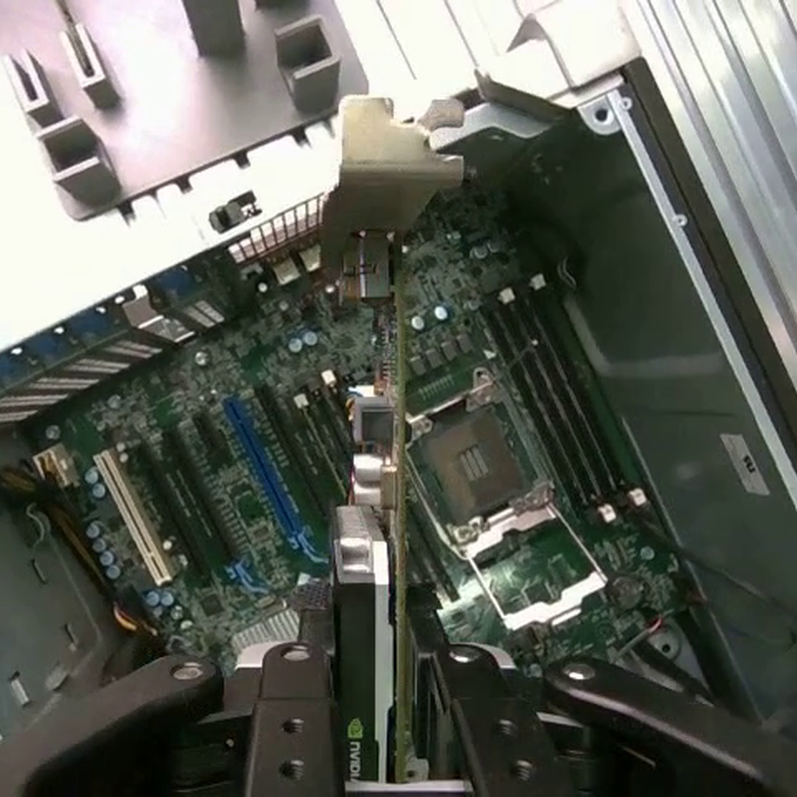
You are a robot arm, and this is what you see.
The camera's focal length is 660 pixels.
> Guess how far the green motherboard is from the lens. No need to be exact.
About 397 millimetres
